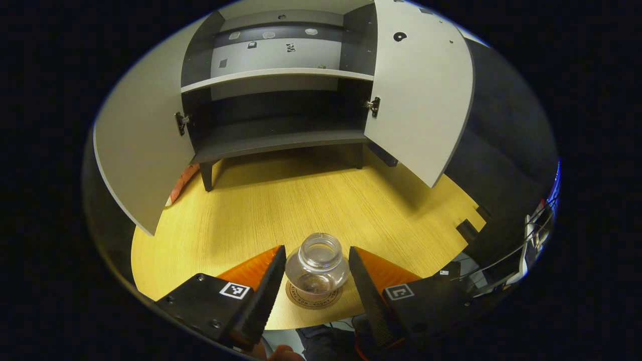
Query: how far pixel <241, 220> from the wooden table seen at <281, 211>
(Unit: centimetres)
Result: 9
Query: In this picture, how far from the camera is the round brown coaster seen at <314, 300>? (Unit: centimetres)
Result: 16
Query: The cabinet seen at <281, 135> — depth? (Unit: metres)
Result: 0.35
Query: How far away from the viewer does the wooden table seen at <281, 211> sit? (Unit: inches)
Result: 13
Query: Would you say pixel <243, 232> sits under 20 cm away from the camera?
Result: Nope.
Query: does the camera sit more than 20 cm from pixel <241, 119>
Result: Yep.
